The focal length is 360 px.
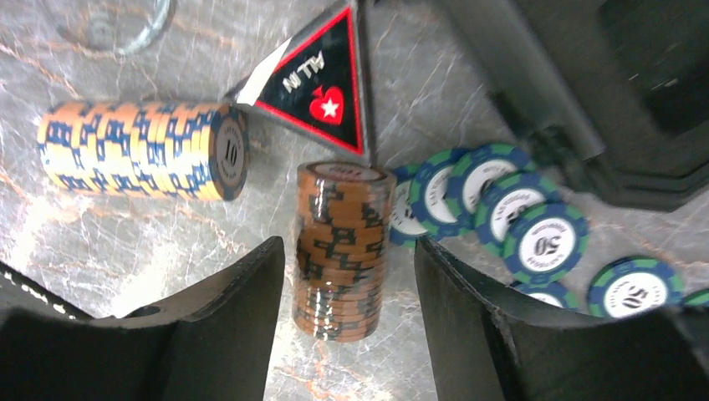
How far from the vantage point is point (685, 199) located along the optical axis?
0.305 feet

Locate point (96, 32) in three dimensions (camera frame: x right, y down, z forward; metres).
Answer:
(-0.108, -0.072, 0.151)

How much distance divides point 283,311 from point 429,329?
94 mm

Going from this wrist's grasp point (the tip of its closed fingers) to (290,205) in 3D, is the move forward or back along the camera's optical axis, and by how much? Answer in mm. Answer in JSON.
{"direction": "forward", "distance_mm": 24}

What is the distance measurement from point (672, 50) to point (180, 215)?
20.2 cm

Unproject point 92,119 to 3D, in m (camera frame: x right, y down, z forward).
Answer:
(-0.097, -0.031, 0.134)

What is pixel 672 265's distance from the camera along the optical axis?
16.4 centimetres

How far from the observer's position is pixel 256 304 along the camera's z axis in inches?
4.09

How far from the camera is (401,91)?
6.03 inches

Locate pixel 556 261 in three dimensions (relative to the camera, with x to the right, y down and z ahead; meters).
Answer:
(0.093, 0.027, 0.164)

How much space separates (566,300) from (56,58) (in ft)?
0.862

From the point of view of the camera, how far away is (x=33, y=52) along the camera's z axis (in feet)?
0.536

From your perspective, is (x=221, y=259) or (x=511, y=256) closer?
(x=511, y=256)

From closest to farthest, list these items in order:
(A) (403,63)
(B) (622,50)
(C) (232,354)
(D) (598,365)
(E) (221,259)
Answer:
(D) (598,365), (C) (232,354), (B) (622,50), (A) (403,63), (E) (221,259)

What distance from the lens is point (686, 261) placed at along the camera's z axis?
16.3 cm

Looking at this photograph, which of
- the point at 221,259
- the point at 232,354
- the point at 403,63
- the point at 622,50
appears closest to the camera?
the point at 232,354

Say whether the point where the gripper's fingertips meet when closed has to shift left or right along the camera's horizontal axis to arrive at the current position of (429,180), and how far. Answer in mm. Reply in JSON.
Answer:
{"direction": "right", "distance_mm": 34}

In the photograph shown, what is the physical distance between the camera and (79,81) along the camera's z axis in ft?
0.542

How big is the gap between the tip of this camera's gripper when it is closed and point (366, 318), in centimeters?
3.3

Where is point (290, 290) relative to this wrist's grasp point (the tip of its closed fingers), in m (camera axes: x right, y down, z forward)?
(-0.031, 0.029, 0.038)

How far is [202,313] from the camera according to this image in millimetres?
73

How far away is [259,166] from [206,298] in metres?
0.095

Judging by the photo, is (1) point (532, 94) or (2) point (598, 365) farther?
(1) point (532, 94)

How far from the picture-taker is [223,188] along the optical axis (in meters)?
0.141

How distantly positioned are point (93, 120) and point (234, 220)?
2.80 inches

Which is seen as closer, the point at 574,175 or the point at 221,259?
the point at 574,175

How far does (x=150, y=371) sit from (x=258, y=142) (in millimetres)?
124
